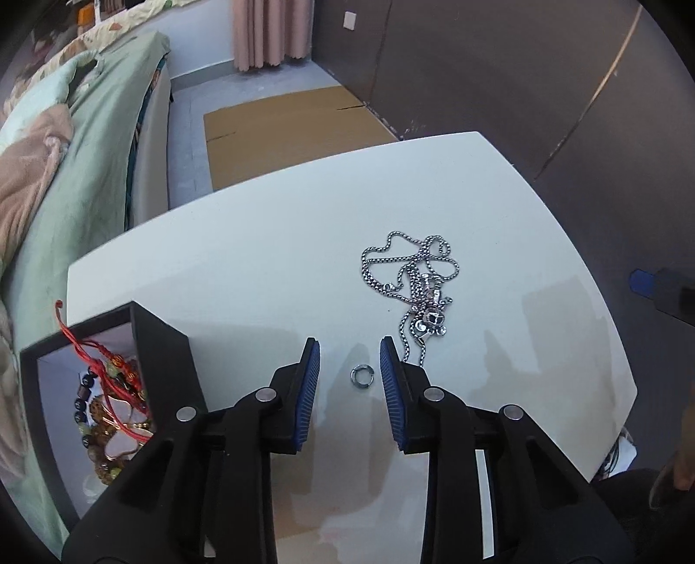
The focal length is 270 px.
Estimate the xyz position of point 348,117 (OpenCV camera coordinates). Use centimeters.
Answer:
(0.2, -65.5, 95.1)

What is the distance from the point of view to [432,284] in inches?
6.57

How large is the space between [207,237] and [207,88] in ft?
4.854

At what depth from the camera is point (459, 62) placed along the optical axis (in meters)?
0.510

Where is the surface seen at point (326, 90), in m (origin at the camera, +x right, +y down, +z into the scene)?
(-0.100, -0.907, 1.052)

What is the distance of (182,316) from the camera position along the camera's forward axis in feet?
0.453

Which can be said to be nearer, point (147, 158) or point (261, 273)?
point (261, 273)

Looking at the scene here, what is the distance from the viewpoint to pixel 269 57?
1.021 m

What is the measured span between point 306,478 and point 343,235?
0.492ft

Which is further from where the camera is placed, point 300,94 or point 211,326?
point 300,94

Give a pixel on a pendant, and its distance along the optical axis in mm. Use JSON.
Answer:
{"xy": [434, 319], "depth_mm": 154}

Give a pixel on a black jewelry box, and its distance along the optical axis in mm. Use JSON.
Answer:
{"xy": [161, 347], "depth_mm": 93}

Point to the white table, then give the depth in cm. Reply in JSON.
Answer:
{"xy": [261, 269], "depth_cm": 15.8}

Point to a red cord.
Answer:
(109, 386)

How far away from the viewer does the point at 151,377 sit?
75 mm

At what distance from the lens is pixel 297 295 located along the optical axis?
6.07 inches

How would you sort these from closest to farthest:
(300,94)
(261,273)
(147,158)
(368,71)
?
(261,273)
(147,158)
(368,71)
(300,94)

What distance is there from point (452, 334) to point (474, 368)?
2.7 cm

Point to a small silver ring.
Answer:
(359,374)

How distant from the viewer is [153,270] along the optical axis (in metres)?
0.146

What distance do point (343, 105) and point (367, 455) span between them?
122.4cm

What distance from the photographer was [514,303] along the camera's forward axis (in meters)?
0.169
